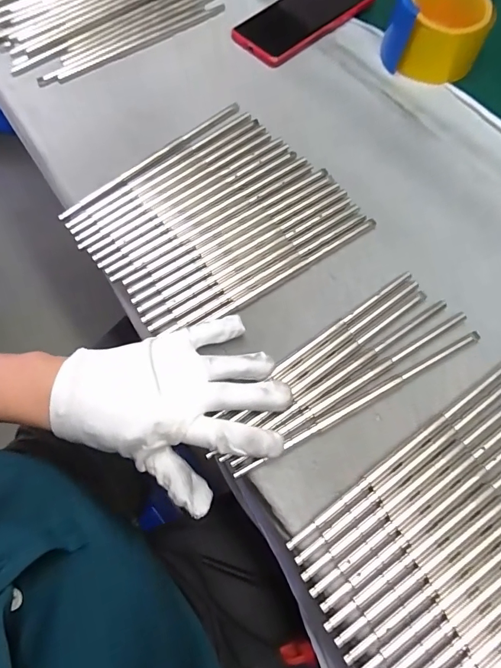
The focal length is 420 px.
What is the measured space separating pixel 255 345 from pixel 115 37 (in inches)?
16.55

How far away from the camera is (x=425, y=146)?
0.414m

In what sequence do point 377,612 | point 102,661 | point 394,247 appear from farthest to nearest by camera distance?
point 394,247 → point 377,612 → point 102,661

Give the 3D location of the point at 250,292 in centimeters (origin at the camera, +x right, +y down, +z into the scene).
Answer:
(0.0, -3.4, 35.2)

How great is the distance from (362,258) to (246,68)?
0.267 metres

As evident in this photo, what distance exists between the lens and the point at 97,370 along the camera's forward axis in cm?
29.1

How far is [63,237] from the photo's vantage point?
1.470m

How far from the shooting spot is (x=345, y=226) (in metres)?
0.376

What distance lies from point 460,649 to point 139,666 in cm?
18.5

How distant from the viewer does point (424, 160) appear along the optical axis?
1.333 feet

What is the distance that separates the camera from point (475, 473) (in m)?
0.289

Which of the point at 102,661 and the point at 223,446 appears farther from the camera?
the point at 223,446

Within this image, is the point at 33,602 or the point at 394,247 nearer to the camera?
the point at 33,602

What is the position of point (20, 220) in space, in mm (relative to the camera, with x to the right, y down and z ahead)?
(-798, -391, 1434)

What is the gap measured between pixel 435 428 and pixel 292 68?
0.400 meters

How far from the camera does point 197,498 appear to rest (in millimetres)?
289

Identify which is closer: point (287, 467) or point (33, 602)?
point (33, 602)

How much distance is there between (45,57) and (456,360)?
53.2 centimetres

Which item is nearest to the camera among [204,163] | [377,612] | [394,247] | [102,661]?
[102,661]

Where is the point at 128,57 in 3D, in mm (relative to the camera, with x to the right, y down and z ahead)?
(-140, -316, 479)

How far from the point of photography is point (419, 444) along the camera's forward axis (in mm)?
297

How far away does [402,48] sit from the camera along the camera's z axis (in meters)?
0.433

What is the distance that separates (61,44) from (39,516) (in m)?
0.500
